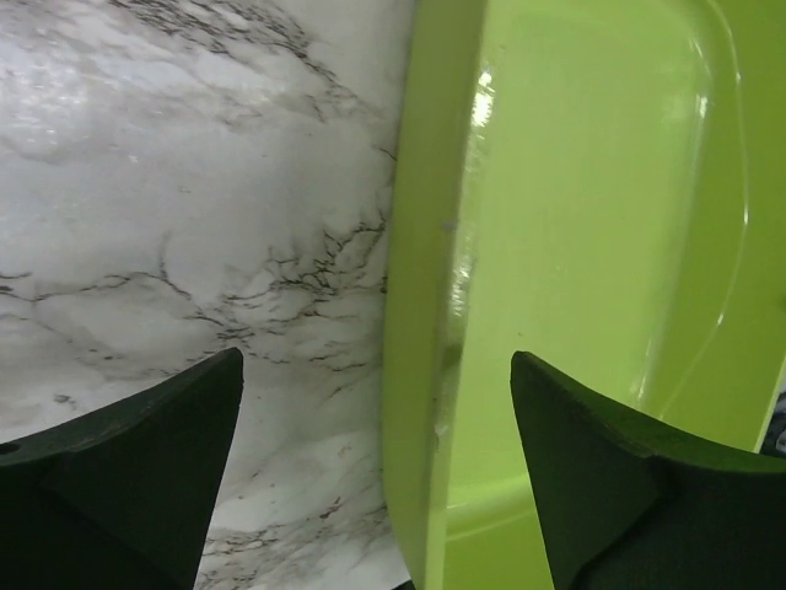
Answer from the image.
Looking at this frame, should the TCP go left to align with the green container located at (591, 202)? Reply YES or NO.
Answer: NO
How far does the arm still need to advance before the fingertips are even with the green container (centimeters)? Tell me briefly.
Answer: About 15.3cm, forward only.
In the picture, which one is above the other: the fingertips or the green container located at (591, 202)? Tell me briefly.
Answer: In the picture, the green container located at (591, 202) is above the fingertips.
